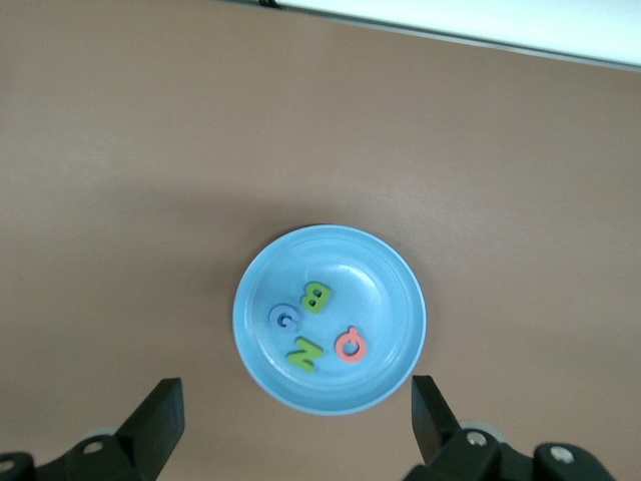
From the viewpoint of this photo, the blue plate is forty-two centimetres away.
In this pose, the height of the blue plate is two centimetres.
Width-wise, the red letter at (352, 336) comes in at three centimetres.
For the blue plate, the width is twenty centimetres.
